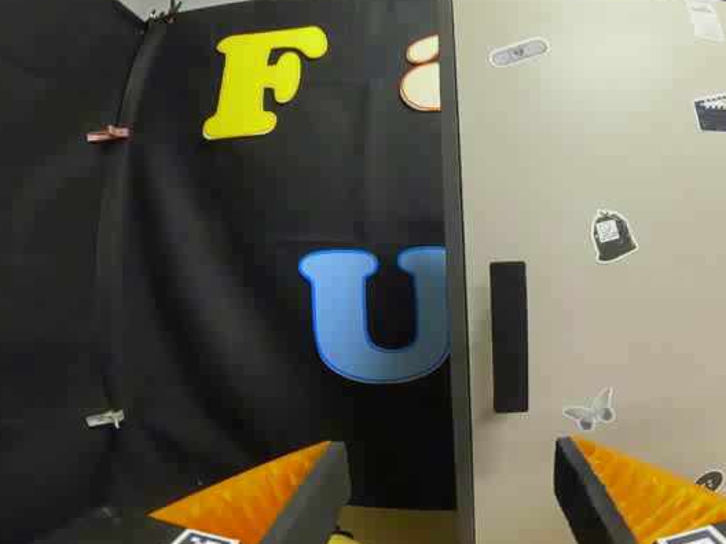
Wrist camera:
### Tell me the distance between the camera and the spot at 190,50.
roughly 90.7 centimeters

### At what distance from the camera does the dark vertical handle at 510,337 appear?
roughly 33.3 centimeters

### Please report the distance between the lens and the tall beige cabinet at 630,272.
roughly 32.1 centimeters

